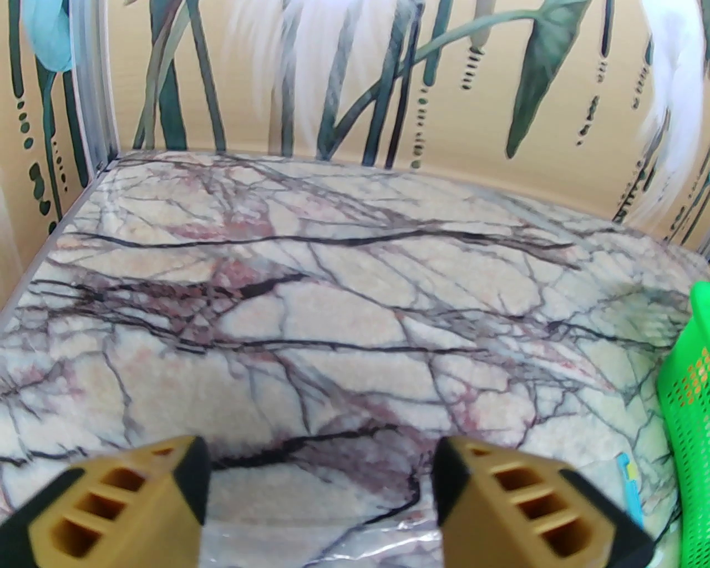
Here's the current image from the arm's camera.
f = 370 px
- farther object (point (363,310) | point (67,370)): point (363,310)
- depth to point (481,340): 24 cm
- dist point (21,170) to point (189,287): 24 cm
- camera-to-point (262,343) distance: 22 cm
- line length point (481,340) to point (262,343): 15 cm
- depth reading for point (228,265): 27 cm
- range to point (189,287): 25 cm
